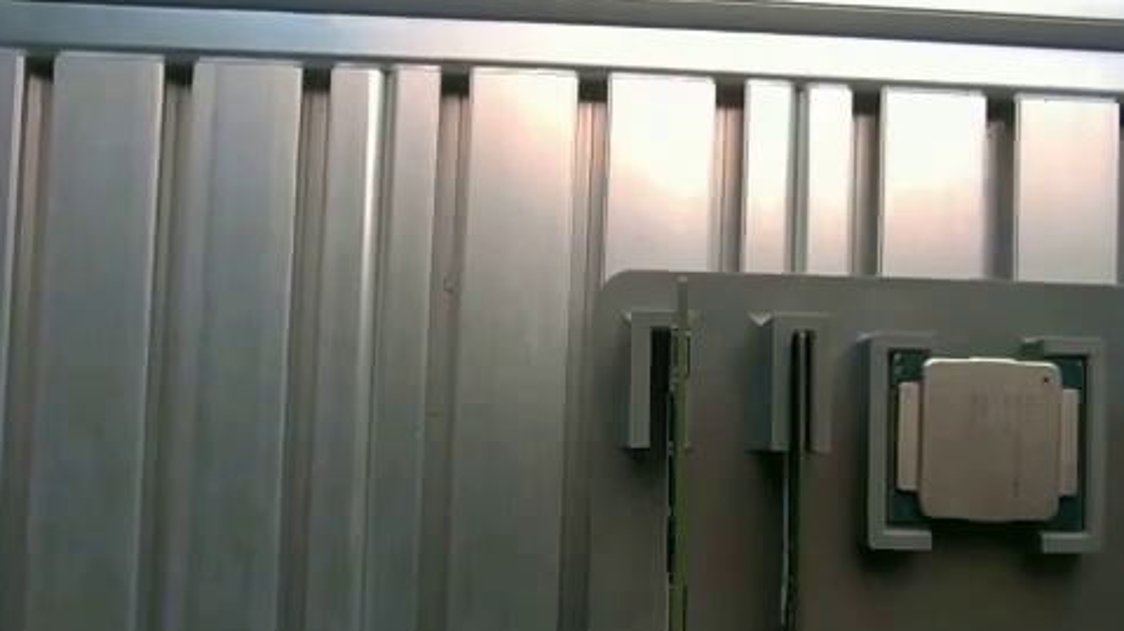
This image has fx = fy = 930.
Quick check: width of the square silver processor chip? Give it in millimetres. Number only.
37
